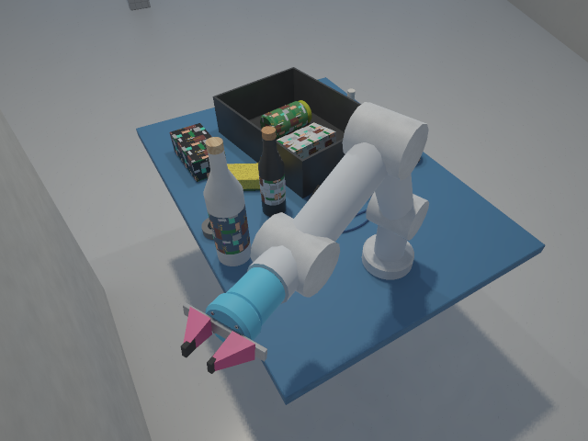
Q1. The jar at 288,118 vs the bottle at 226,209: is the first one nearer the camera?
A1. No

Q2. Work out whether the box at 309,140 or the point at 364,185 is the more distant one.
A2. The box at 309,140

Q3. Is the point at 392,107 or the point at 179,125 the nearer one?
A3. The point at 179,125

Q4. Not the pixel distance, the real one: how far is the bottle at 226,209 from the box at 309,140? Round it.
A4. 45 cm

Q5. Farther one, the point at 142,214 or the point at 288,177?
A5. The point at 142,214

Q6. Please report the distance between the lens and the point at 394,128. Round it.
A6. 56 cm

